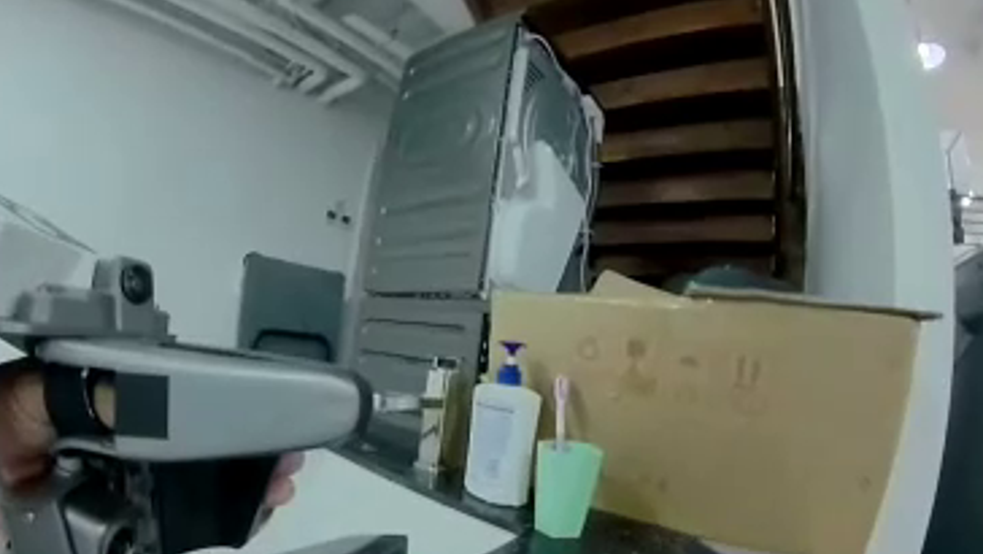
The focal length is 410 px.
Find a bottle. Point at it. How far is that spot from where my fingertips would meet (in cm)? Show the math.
Where the fingertips would meet: pixel (511, 524), depth ≈ 10.7 cm
Bottle: pixel (506, 409), depth ≈ 48.7 cm
Forward = object depth − fingertip depth = 48.7 − 10.7 = 38.0 cm
Right of the fingertips ≈ -2.9 cm
Down from the fingertips ≈ 4.0 cm
Distance = √(forward² + right² + down²) = √(38.0² + (-2.9)² + 4.0²) = 38.3 cm
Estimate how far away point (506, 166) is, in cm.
102.1
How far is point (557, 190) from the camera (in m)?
1.139
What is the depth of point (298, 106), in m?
2.215
